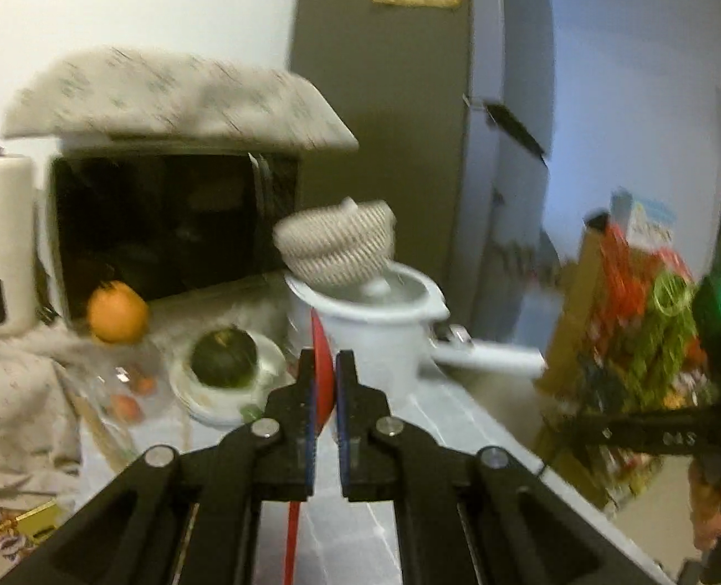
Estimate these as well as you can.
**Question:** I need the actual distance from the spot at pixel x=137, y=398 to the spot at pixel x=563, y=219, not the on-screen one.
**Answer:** 2703 mm.

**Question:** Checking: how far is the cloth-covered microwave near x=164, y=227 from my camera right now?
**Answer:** 432 mm.

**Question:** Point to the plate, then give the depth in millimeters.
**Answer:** x=206, y=404, 389 mm

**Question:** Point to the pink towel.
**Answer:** Pink towel not found.

